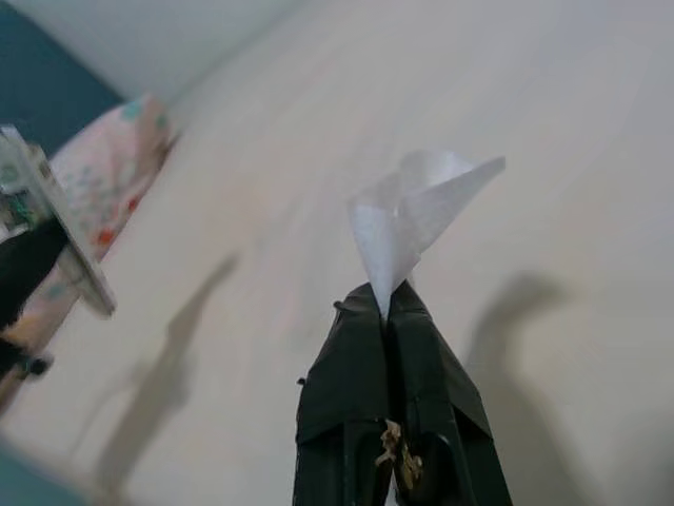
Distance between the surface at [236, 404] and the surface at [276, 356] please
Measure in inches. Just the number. 1.2
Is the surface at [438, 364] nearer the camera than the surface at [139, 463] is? yep
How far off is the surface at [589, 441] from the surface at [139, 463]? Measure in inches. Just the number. 9.2
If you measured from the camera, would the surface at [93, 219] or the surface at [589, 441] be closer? surface at [589, 441]
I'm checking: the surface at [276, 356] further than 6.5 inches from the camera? yep
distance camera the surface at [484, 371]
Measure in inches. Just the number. 5.5
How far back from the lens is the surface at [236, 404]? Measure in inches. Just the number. 8.6
